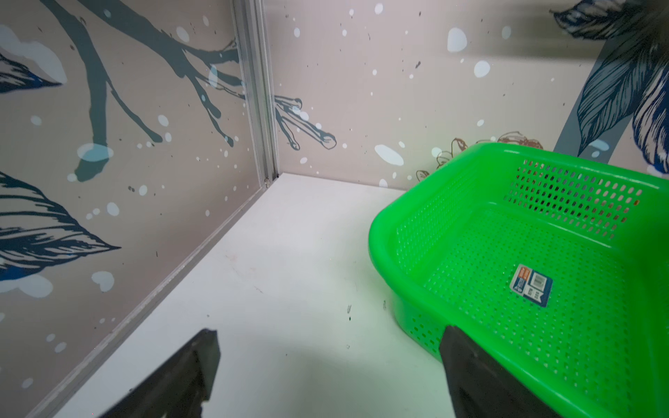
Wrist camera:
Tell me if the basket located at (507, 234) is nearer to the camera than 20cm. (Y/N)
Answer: N
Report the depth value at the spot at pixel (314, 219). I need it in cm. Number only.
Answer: 38.2
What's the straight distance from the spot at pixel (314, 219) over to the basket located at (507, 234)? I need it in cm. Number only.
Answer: 29.3
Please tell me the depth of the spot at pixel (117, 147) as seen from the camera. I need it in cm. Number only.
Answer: 26.2
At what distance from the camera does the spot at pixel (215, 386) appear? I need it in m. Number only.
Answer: 0.197
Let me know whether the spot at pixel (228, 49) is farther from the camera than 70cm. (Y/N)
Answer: N
